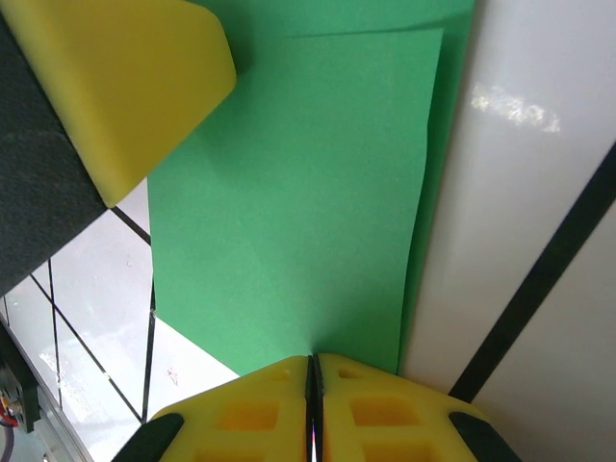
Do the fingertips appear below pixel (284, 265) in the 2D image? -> yes
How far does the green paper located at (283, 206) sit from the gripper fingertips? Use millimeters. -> 42 mm
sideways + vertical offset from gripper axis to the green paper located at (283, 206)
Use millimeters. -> 8 mm left and 39 mm up
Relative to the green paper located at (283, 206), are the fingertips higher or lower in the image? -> lower
